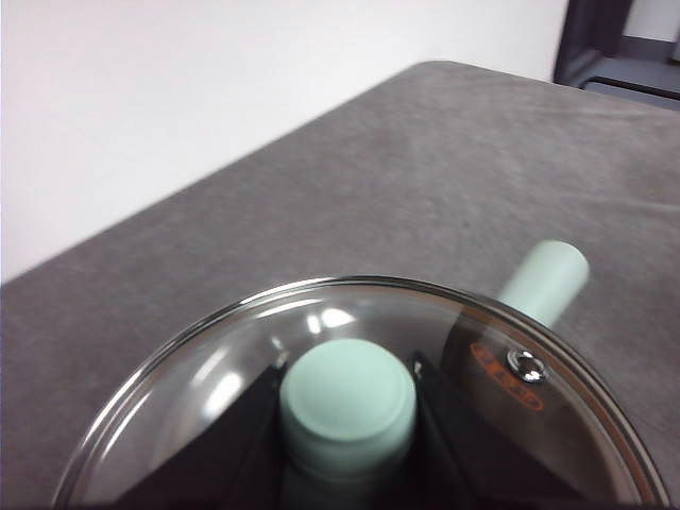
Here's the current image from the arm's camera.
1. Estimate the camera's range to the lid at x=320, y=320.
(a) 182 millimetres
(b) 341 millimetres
(a)
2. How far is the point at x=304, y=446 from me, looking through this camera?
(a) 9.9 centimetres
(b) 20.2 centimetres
(a)
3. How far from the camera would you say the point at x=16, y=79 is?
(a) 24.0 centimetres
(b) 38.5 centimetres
(b)
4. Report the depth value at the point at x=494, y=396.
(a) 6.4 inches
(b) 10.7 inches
(a)
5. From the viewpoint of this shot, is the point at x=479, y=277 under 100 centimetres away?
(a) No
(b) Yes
(b)
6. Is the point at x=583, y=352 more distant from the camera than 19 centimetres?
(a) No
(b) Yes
(b)
